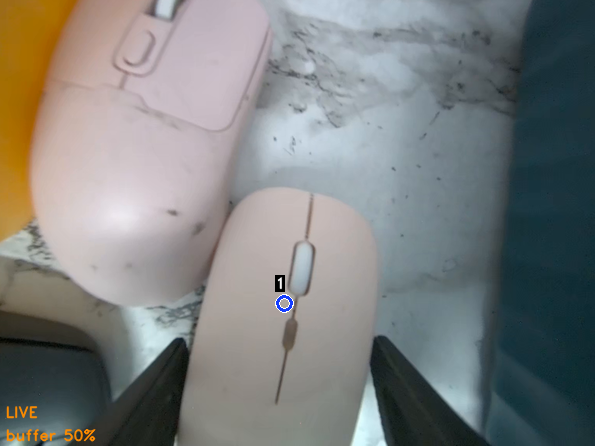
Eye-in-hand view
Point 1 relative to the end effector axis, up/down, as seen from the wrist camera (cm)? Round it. up by 3 cm
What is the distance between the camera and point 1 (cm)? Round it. 8 cm
